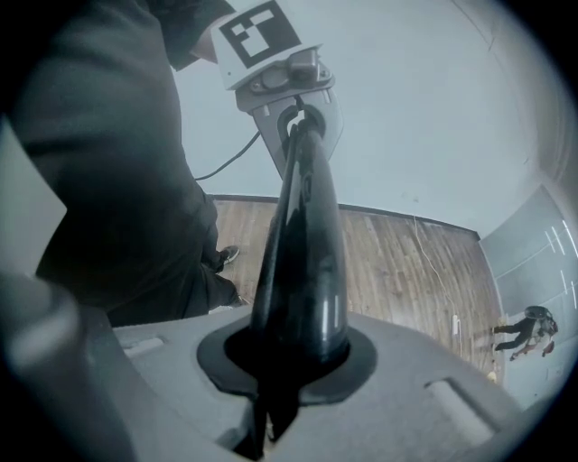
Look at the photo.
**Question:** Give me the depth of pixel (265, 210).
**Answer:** 1.26 m.

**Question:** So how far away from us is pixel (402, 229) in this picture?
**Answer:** 1.38 m.

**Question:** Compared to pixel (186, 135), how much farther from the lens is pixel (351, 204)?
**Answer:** 0.62 m.

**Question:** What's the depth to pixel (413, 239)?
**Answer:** 1.32 m.

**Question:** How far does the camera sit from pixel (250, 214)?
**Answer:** 1.22 m.

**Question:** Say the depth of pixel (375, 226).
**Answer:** 1.34 m.

